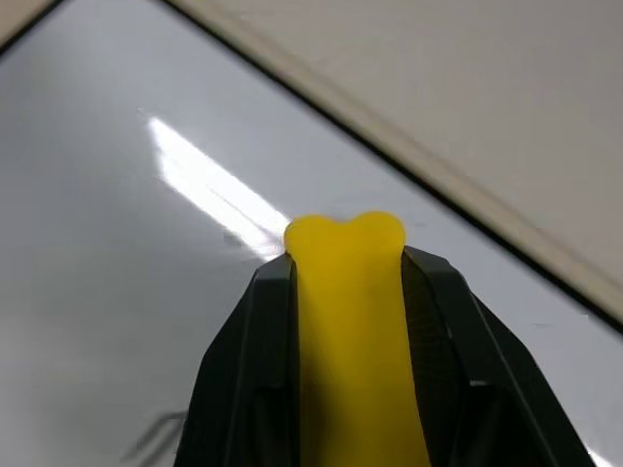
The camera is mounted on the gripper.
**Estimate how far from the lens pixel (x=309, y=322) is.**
93 millimeters

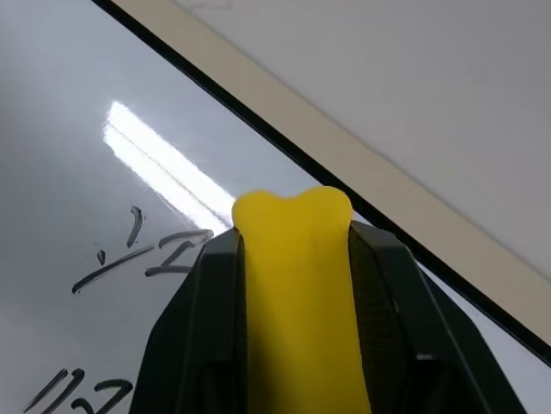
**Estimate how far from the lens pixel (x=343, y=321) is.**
91 millimeters

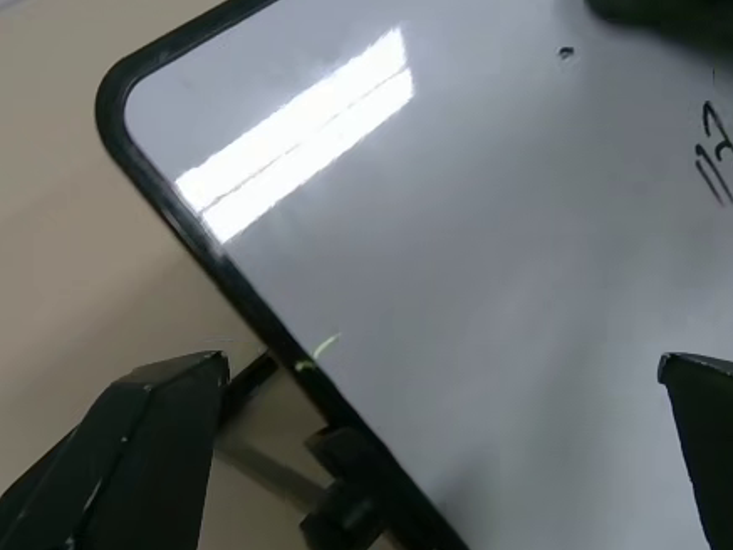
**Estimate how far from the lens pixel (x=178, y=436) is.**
82 millimeters

